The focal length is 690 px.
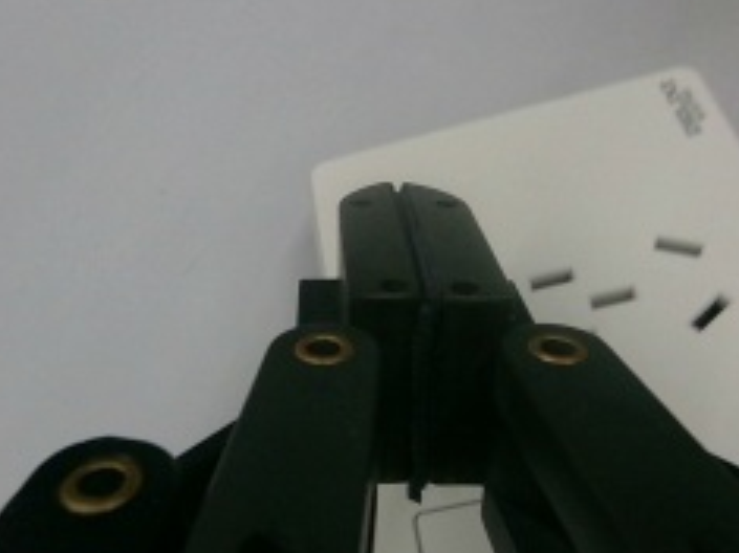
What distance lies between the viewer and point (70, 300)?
0.183 metres

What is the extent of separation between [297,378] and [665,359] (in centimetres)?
7.5

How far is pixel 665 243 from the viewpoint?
130mm

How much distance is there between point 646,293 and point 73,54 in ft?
0.674

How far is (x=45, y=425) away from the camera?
166 millimetres

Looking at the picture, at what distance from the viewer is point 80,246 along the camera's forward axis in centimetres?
19.2

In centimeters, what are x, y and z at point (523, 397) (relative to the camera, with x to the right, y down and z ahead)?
(1.5, 1.2, 6.8)

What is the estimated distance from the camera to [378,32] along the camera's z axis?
20.7 centimetres

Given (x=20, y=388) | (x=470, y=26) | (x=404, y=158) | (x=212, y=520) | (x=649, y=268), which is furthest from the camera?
(x=470, y=26)

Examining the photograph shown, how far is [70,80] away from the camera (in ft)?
0.751

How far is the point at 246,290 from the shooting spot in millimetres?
173

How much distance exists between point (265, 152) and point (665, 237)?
11.0cm

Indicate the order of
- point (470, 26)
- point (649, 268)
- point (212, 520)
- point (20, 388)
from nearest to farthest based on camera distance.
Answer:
point (212, 520) → point (649, 268) → point (20, 388) → point (470, 26)

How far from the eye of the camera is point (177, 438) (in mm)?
157

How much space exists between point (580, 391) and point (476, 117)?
129mm

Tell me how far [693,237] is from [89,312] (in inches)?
5.73

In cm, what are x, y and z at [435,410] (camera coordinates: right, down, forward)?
(0.8, 1.6, 8.5)

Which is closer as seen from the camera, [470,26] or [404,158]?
[404,158]

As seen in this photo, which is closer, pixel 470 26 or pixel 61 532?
pixel 61 532

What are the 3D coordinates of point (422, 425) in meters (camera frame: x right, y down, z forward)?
(0.007, 0.019, 0.086)

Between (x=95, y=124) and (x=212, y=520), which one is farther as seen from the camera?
(x=95, y=124)

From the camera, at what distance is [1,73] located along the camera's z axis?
0.240m

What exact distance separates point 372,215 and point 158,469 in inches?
2.25
